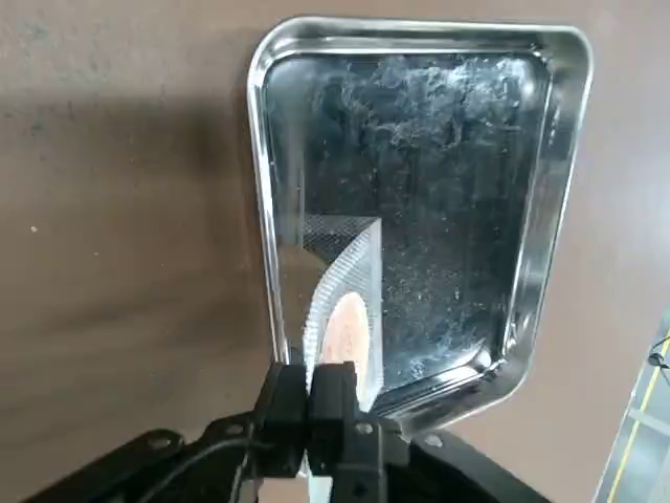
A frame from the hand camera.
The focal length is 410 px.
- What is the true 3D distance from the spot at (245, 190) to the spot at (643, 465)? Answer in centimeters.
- Somewhere around 320.0 cm.
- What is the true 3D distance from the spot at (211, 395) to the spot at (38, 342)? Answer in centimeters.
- Somewhere around 9.1 cm.
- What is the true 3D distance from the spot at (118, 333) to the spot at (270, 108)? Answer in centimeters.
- Somewhere around 13.1 cm.
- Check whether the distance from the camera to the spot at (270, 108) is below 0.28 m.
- Yep.
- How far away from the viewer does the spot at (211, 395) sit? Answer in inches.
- Estimated at 9.1 in.
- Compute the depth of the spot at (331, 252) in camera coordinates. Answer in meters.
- Roughly 0.229 m from the viewpoint.
